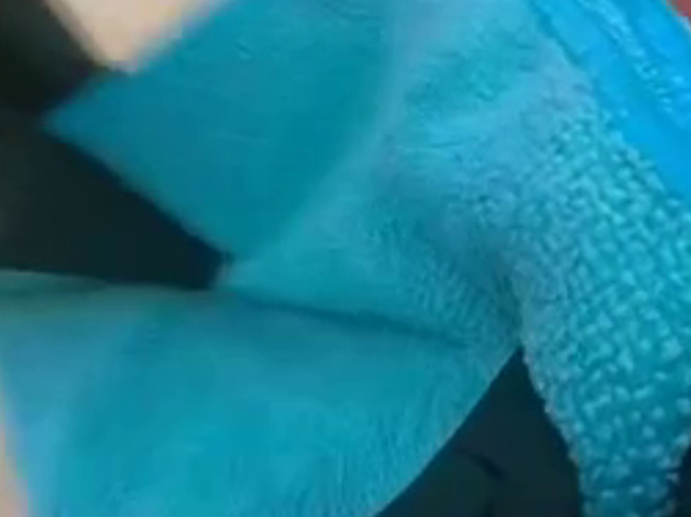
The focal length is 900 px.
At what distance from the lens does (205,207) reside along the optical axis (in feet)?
0.56

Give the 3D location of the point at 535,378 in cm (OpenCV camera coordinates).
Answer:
(1.9, 1.2, 8.7)

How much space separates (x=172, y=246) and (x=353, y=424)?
0.155 feet

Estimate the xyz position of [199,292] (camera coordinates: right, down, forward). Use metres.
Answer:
(-0.028, 0.007, 0.187)

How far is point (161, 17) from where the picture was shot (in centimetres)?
30.5

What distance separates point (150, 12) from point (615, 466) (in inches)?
10.55

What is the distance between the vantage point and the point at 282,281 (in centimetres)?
16.9

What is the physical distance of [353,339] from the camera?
162 mm

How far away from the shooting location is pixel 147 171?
6.70 inches

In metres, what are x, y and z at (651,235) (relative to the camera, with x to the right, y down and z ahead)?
(0.031, -0.002, 0.088)

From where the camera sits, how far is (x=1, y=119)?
0.15 m

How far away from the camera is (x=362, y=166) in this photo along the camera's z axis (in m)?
0.15

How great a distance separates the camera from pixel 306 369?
167 millimetres

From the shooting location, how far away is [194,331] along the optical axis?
7.30 inches

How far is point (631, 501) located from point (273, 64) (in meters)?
0.11

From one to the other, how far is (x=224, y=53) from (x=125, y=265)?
4.2cm
